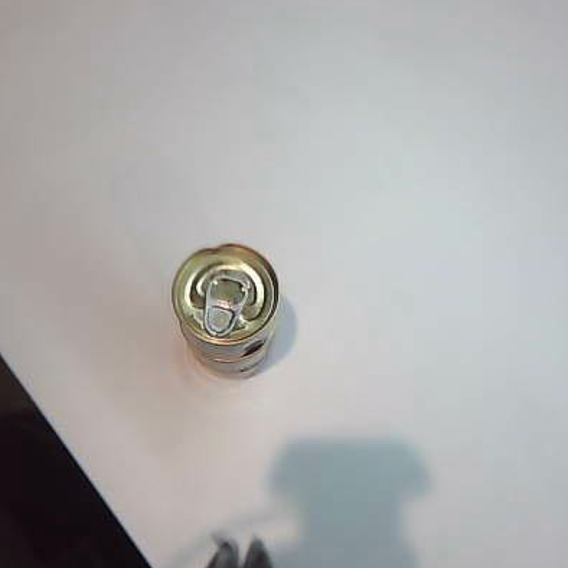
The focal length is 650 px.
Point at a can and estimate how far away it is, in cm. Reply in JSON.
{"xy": [227, 286], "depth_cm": 33.5}
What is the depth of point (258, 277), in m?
0.338
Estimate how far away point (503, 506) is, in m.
0.422
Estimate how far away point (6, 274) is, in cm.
43.5
